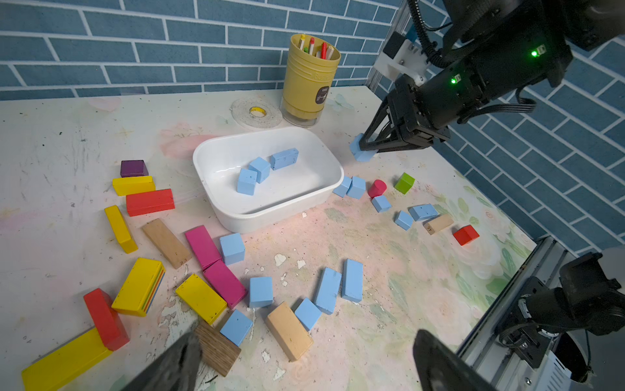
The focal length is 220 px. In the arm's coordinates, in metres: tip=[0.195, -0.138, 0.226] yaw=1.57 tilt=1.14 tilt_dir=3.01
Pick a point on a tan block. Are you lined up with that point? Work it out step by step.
Tan block: at (285, 326)
Spot straight below the gripper: (256, 370)
Offset right in the image ≈ 0.028 m
Offset up in the image ≈ 0.040 m
Image right, in the arm's axes = (cos(yaw), sin(yaw)) = (cos(1.57), sin(1.57)) = (0.001, 1.000)
Image up, in the arm's axes = (-sin(yaw), cos(yaw)) = (-1.000, 0.001)
Move = offset right · image right + offset up · image up = 0.028 · (0.001, 1.000) + 0.040 · (-1.000, 0.001) = (-0.040, 0.028) m
New position = tip + move = (0.195, -0.138) + (-0.040, 0.028) = (0.155, -0.110) m
Length of the move = √((-0.040)² + 0.028²) = 0.049 m
Lined up (within 0.02 m)? 0.049 ≥ 0.02, so no
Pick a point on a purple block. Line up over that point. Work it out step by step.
Purple block: at (133, 167)
Spot straight below the gripper: (256, 370)
Offset right in the image ≈ -0.222 m
Offset up in the image ≈ 0.239 m
Image right, in the arm's axes = (cos(yaw), sin(yaw)) = (cos(1.57), sin(1.57)) = (0.001, 1.000)
Image up, in the arm's axes = (-sin(yaw), cos(yaw)) = (-1.000, 0.001)
Move = offset right · image right + offset up · image up = -0.222 · (0.001, 1.000) + 0.239 · (-1.000, 0.001) = (-0.239, -0.222) m
New position = tip + move = (0.195, -0.138) + (-0.239, -0.222) = (-0.044, -0.360) m
Length of the move = √((-0.239)² + (-0.222)²) = 0.326 m
Lined up before moving (within 0.02 m)? 0.326 ≥ 0.02, so no
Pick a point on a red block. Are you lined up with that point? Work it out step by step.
Red block: at (98, 302)
Spot straight below the gripper: (256, 370)
Offset right in the image ≈ -0.178 m
Offset up in the image ≈ 0.053 m
Image right, in the arm's axes = (cos(yaw), sin(yaw)) = (cos(1.57), sin(1.57)) = (0.001, 1.000)
Image up, in the arm's axes = (-sin(yaw), cos(yaw)) = (-1.000, 0.001)
Move = offset right · image right + offset up · image up = -0.178 · (0.001, 1.000) + 0.053 · (-1.000, 0.001) = (-0.053, -0.178) m
New position = tip + move = (0.195, -0.138) + (-0.053, -0.178) = (0.142, -0.316) m
Length of the move = √((-0.053)² + (-0.178)²) = 0.186 m
Lined up (within 0.02 m)? 0.186 ≥ 0.02, so no
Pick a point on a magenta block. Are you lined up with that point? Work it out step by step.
Magenta block: at (200, 242)
Spot straight below the gripper: (256, 370)
Offset right in the image ≈ -0.098 m
Offset up in the image ≈ 0.140 m
Image right, in the arm's axes = (cos(yaw), sin(yaw)) = (cos(1.57), sin(1.57)) = (0.001, 1.000)
Image up, in the arm's axes = (-sin(yaw), cos(yaw)) = (-1.000, 0.001)
Move = offset right · image right + offset up · image up = -0.098 · (0.001, 1.000) + 0.140 · (-1.000, 0.001) = (-0.140, -0.098) m
New position = tip + move = (0.195, -0.138) + (-0.140, -0.098) = (0.055, -0.236) m
Length of the move = √((-0.140)² + (-0.098)²) = 0.171 m
Lined up (within 0.02 m)? 0.171 ≥ 0.02, so no
